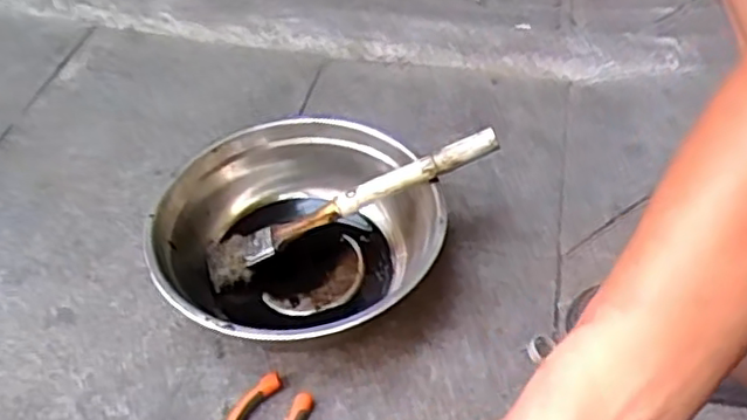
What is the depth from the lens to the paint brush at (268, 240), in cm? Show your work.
Edge pixels: (208, 274), (493, 131)
Physical size across the line of sight ≈ 28.6 cm
Size in the image = √((493 - 208)² + (274 - 131)²) = 319 px
Focal length ≈ 750 px
Depth = focal length × physical size / size in the image = 750 × 28.6 / 319 = 67.2 cm
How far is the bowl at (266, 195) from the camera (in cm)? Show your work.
Edge pixels: (143, 229), (446, 229)
Physical size across the line of sight ≈ 27.1 cm
Size in the image = 446 - 143 = 303 px
Depth = focal length × physical size / size in the image = 750 × 27.1 / 303 = 67.1 cm
